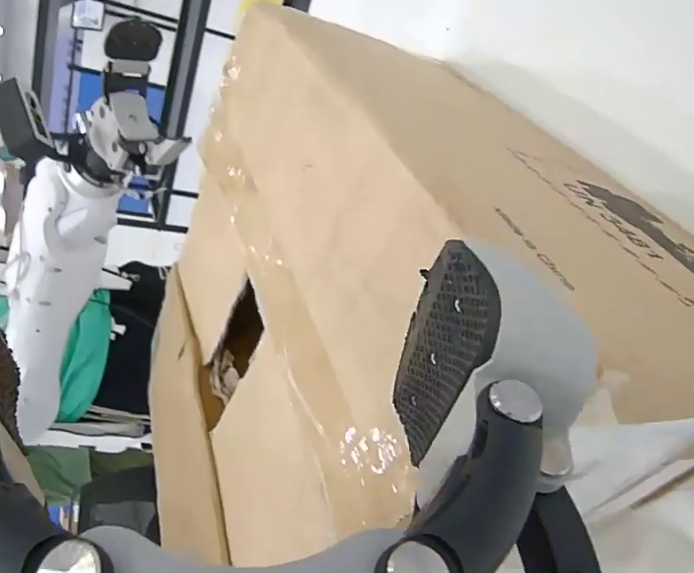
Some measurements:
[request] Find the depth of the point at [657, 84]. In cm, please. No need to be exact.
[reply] around 25 centimetres
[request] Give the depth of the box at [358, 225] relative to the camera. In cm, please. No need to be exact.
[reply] around 16 centimetres
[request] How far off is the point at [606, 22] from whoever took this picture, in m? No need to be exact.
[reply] around 0.27 metres
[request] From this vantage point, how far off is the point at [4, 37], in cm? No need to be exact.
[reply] around 466 centimetres
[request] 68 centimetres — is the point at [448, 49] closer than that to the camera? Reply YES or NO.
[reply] YES
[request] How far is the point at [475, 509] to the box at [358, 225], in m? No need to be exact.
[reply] around 0.11 metres
